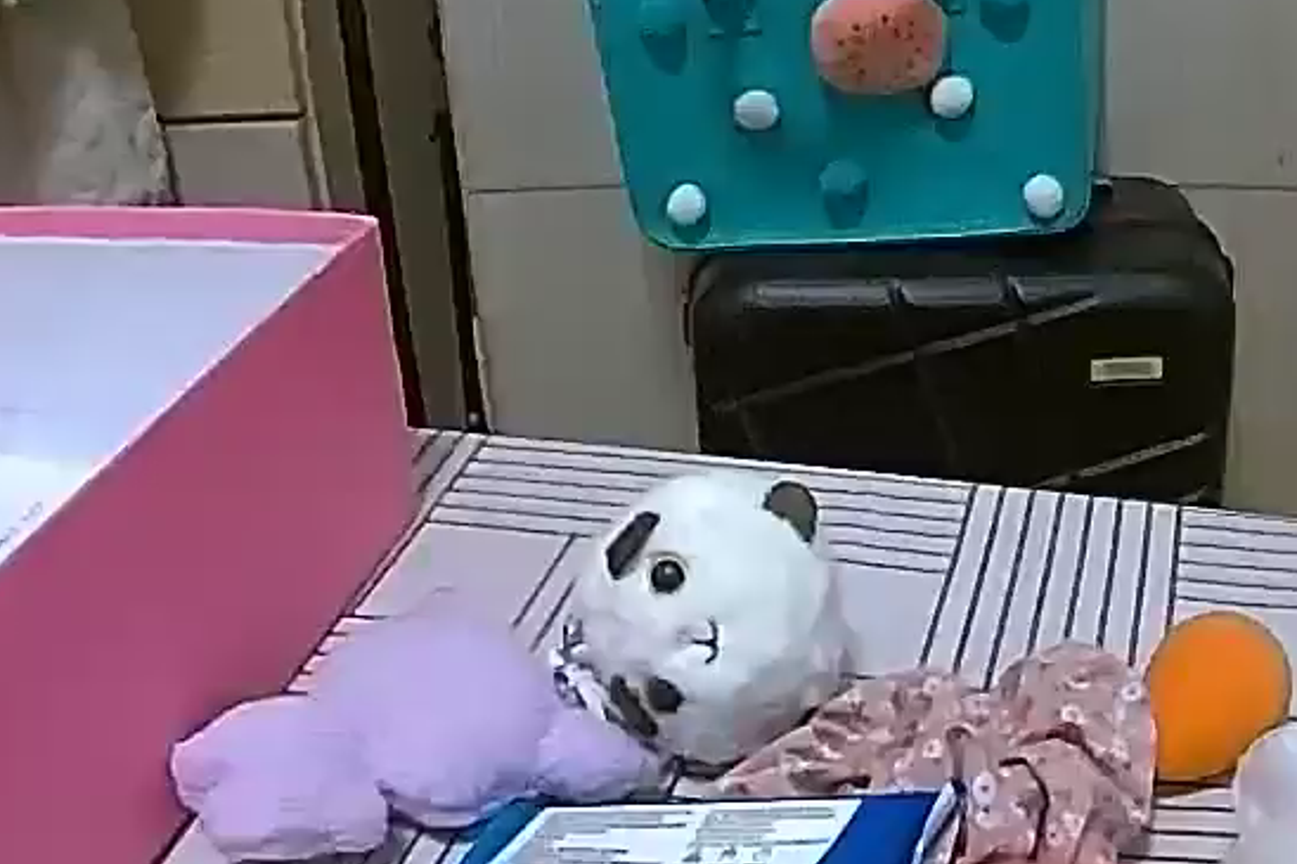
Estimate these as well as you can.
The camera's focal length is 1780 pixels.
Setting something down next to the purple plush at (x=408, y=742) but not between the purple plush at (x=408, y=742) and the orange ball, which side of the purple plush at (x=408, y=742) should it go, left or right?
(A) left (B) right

(A)

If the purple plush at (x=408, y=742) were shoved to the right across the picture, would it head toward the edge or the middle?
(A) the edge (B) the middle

(B)

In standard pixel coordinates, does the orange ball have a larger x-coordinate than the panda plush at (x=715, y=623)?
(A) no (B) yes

(B)

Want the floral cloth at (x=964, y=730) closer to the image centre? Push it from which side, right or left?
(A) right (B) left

(A)

